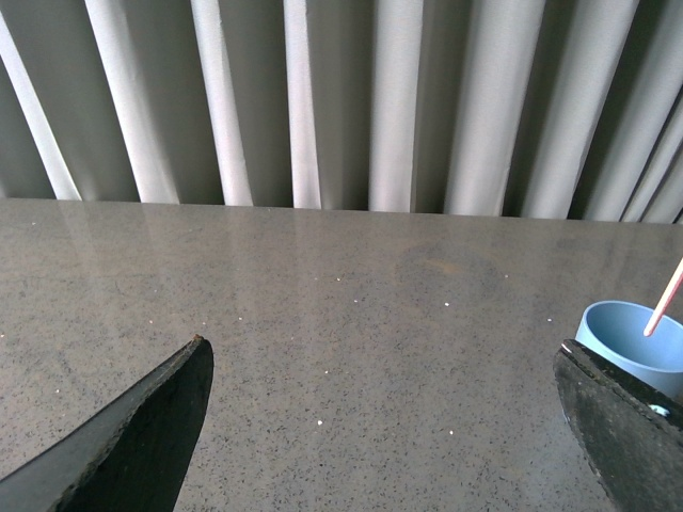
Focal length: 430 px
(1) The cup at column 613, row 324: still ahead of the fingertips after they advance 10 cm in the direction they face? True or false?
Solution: true
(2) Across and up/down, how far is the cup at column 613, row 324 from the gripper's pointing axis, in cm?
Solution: right: 21.5 cm; down: 14.9 cm
